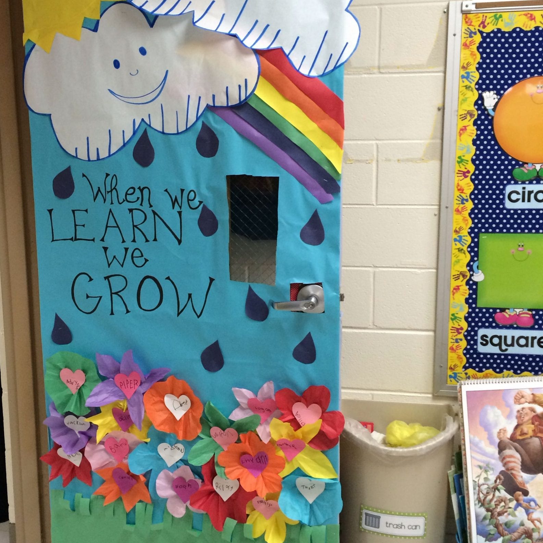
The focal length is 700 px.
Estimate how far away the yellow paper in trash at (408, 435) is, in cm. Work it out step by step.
Edges: (387, 426), (437, 434)
True span ~ 14.8 cm
Span in pixels = sqrt((437 - 387)**2 + (434 - 426)**2) = 51 px
Distance from the camera = focal length * true span / span in pixels = 700 * 14.8 / 51 = 203.1 cm
